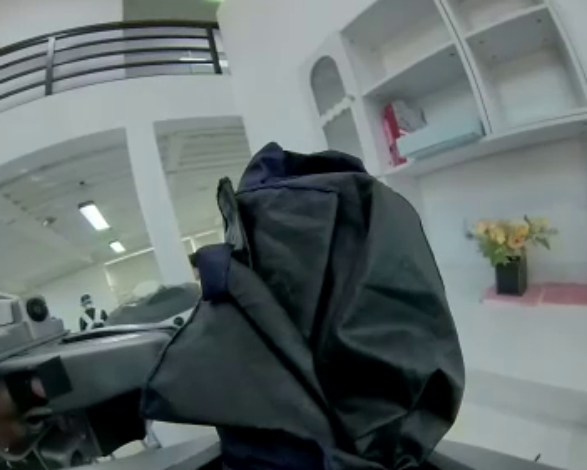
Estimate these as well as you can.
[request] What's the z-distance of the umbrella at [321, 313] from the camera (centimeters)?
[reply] 7.5 cm
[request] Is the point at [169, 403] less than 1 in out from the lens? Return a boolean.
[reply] false
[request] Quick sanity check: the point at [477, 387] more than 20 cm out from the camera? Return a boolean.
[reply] true
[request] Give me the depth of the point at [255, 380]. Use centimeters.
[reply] 6.5 cm
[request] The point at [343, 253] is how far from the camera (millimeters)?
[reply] 82 mm
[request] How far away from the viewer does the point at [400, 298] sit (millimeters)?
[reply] 73 mm
